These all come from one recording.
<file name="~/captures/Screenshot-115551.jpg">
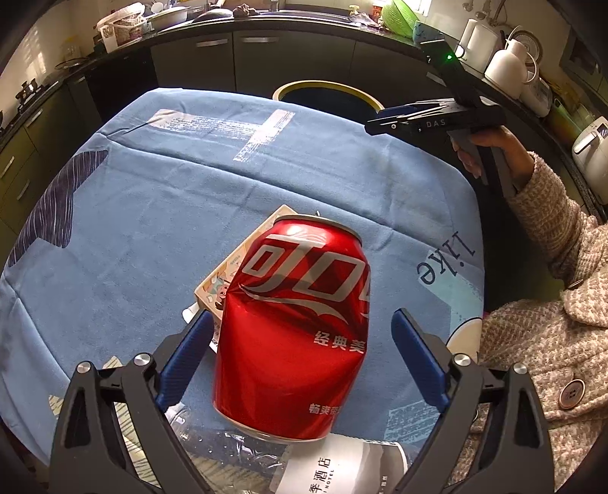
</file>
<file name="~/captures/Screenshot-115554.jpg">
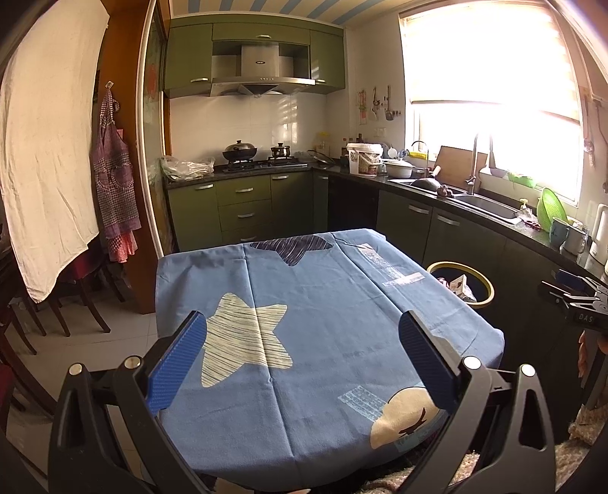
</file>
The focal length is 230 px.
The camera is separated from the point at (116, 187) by 950 mm.
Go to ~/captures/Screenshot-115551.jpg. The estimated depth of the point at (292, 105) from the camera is 292 mm.
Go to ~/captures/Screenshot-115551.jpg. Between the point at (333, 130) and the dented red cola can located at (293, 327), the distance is 255 mm.
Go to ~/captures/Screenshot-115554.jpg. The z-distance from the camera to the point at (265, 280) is 529 mm.
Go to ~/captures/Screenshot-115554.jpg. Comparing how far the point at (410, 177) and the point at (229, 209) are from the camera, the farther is the point at (229, 209).
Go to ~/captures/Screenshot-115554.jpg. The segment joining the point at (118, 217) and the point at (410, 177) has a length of 1870 mm.
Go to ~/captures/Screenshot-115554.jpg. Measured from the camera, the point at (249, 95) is 1998 mm away.
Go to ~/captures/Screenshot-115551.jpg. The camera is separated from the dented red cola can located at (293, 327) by 102 mm.
